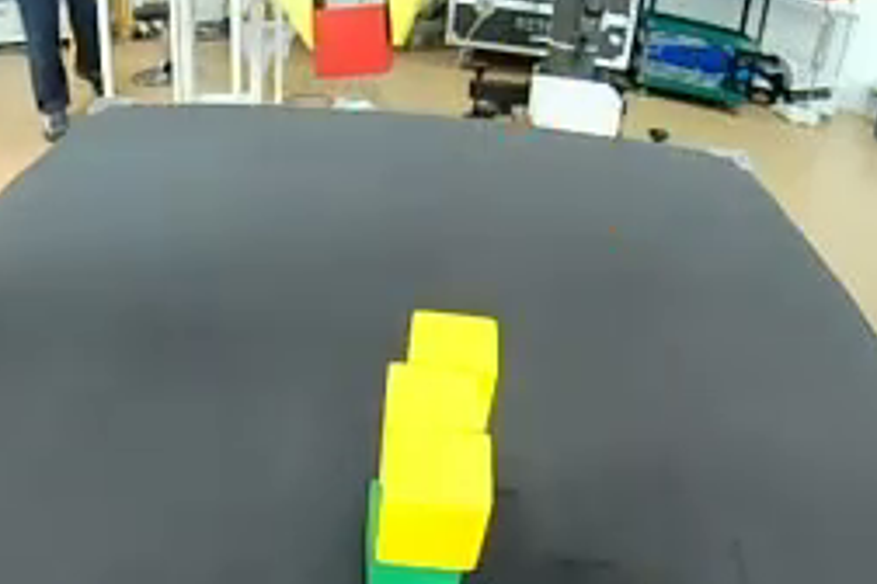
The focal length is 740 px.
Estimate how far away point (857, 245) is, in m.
2.376
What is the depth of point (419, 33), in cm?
381.9
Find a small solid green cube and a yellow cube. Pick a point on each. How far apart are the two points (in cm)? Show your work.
Small solid green cube: pixel (384, 582), depth ≈ 23.3 cm
Yellow cube: pixel (436, 477), depth ≈ 20.4 cm
Offset in the image plane ≈ 4.2 cm
Depth offset = 23.3 − 20.4 = 2.9 cm
Total distance = √(offset in the image plane² + depth offset²) = √(4.2² + 2.9²) = 5.1 cm
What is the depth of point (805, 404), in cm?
38.3
